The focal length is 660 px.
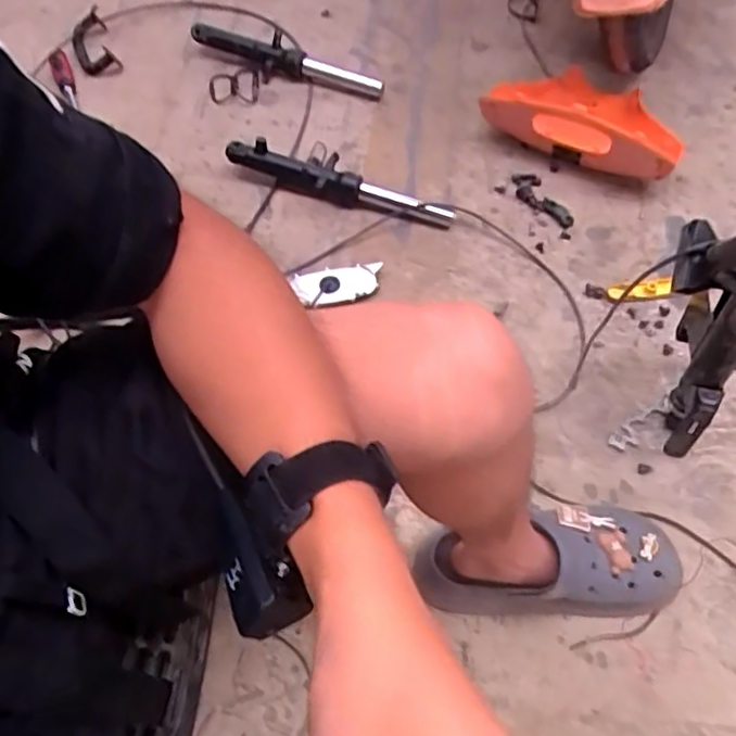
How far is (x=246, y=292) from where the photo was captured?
0.333 meters

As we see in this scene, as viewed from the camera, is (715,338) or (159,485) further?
(715,338)

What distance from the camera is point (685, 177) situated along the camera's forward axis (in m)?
1.080

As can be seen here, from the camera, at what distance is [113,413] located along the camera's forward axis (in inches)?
15.41

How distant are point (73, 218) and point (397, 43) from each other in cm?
105.2

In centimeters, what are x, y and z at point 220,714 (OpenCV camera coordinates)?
(-15.1, 35.7, 68.1)

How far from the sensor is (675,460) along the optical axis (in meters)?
0.798

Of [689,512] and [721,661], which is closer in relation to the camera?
[721,661]

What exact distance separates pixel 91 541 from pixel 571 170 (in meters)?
0.912

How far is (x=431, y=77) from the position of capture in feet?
3.989

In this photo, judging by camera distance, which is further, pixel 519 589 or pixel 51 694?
pixel 519 589

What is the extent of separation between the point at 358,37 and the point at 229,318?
1.035 m

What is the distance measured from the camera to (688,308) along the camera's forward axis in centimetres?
89.8

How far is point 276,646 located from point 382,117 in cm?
83.0

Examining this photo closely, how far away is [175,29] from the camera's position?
1.178 metres

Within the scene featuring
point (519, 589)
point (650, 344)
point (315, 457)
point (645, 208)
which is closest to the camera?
point (315, 457)

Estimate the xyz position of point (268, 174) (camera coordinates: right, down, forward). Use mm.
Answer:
(-153, -299, 1022)

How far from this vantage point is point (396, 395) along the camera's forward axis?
0.352 metres

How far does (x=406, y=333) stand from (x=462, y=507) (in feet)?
0.567

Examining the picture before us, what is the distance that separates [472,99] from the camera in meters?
1.096

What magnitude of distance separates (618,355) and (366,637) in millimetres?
725

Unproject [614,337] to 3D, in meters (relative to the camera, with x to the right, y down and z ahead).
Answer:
(0.331, -0.041, 0.888)

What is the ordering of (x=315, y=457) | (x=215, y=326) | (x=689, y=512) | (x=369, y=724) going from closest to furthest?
1. (x=369, y=724)
2. (x=315, y=457)
3. (x=215, y=326)
4. (x=689, y=512)
